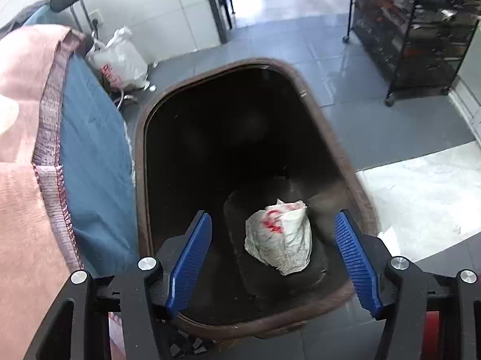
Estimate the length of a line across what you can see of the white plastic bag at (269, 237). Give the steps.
Physical span: about 12.9 cm
Edge pixels: (245, 237), (311, 237)
Span in pixels = 311 - 245 = 66 px
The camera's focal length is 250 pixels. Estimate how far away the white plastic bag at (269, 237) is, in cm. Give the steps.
Distance from the camera = focal length * physical span / span in pixels = 250 * 12.9 / 66 = 48.9 cm
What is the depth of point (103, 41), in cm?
103.8
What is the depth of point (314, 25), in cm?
129.3
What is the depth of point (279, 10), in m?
1.66
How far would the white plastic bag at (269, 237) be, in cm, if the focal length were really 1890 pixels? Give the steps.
Distance from the camera = focal length * physical span / span in pixels = 1890 * 12.9 / 66 = 369.4 cm
